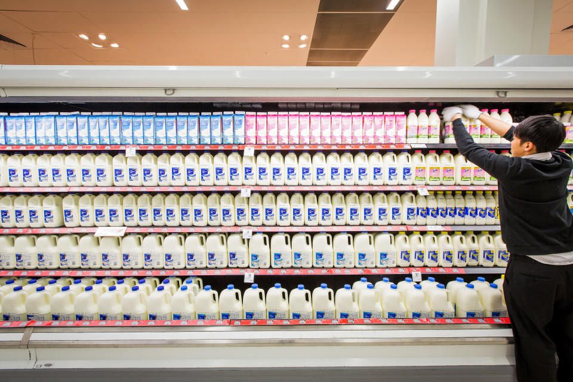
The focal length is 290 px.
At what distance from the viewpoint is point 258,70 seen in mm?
2020

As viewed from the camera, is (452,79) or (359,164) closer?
(452,79)

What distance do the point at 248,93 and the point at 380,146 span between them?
1.11m

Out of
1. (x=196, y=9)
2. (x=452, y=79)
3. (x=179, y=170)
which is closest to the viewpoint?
(x=452, y=79)

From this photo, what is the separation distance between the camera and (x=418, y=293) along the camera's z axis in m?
2.25

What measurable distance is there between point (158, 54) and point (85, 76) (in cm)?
454

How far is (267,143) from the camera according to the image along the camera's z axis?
2.45 meters

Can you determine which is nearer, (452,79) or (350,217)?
(452,79)

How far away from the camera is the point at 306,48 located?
5652 millimetres

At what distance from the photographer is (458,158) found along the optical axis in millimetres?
2471

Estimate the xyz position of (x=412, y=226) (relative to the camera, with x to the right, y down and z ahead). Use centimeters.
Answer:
(104, 30, 243)

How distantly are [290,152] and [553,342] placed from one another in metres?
2.16

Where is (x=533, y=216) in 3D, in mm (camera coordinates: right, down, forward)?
(1486, 156, 1758)

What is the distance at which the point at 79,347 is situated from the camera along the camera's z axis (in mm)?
2021

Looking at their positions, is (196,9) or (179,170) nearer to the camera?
(179,170)

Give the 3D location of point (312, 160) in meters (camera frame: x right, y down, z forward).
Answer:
(0.23, -0.27, 2.58)

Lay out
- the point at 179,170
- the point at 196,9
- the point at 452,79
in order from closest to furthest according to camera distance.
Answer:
the point at 452,79 → the point at 179,170 → the point at 196,9

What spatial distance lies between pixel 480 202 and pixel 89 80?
3.15 m

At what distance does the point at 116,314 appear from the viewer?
7.45ft

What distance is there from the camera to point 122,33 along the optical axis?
490 cm

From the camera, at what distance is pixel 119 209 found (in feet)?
8.11

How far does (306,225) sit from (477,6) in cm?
240

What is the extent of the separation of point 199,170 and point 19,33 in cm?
502
